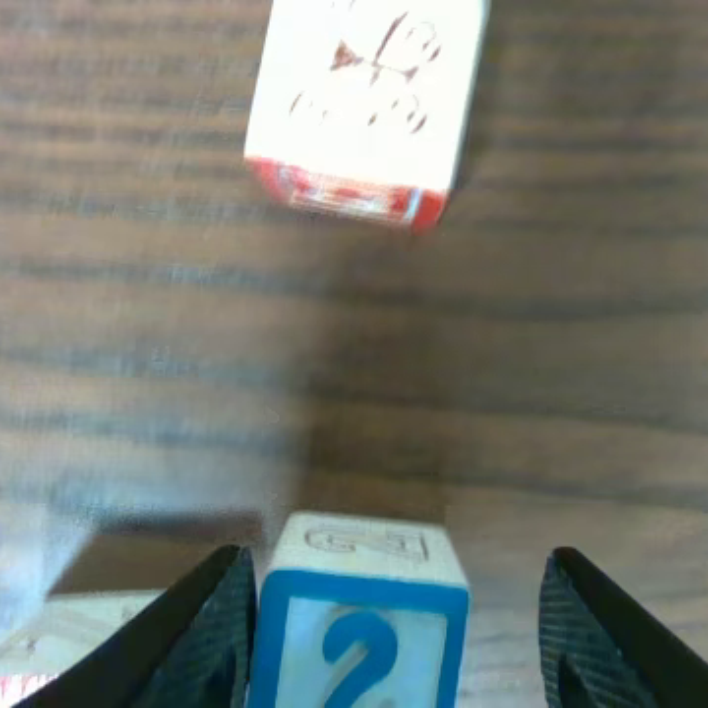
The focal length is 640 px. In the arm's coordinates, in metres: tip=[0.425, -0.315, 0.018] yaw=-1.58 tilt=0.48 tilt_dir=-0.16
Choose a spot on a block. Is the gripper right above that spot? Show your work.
Block: pixel (362, 592)
Spot straight below the gripper: (386, 581)
Gap right in the picture ≈ -0.004 m
Gap up in the picture ≈ 0.004 m
Picture right, in the arm's axes = (cos(yaw), sin(yaw)) = (cos(-1.58), sin(-1.58)) = (-0.009, -1.000)
Picture up, in the arm's axes = (-sin(yaw), cos(yaw)) = (1.000, -0.009)
Move = gap right × picture right + gap up × picture up = -0.004 × (-0.009, -1.000) + 0.004 × (1.000, -0.009) = (0.004, 0.004) m
New position = tip + move = (0.425, -0.315) + (0.004, 0.004) = (0.429, -0.311) m
Distance to move = √(0.004² + 0.004²) = 0.006 m
Lined up (within 0.02 m)? 0.006 < 0.02, so yes
